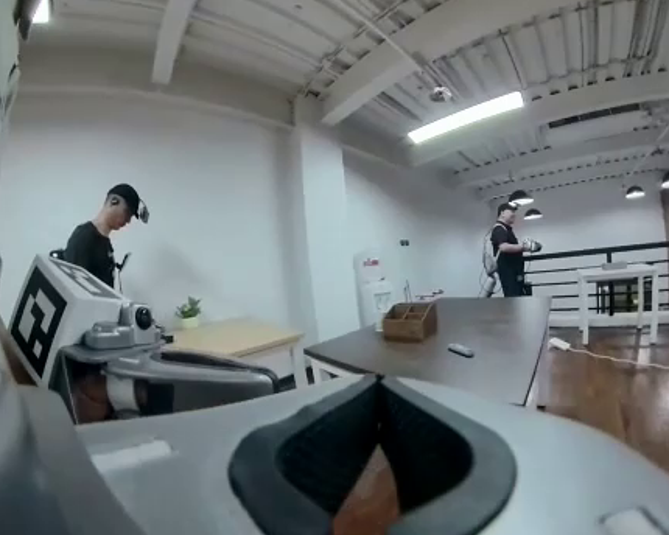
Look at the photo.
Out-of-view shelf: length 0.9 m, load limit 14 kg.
Camera-wise, the spot at (x=257, y=178) or the spot at (x=503, y=139), which is closer? Reply in plain English. -> The spot at (x=257, y=178) is in front.
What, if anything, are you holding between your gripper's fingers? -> Nothing
By what amount is the spot at (x=285, y=142) deeper than the spot at (x=221, y=274)? Reply in plain English. -> I'd say 38 centimetres.
Determine whether the spot at pixel (x=459, y=350) or the spot at (x=453, y=61) is closer to the camera. Reply in plain English. -> The spot at pixel (x=459, y=350) is closer to the camera.
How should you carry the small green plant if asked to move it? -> Hold its pot gently and keep it upright
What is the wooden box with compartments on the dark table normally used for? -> Organizing small items
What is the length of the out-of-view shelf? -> 0.9 m
distance from camera to the spot at (x=288, y=318)? Reply in plain English. -> It's roughly 224 centimetres from the lens.
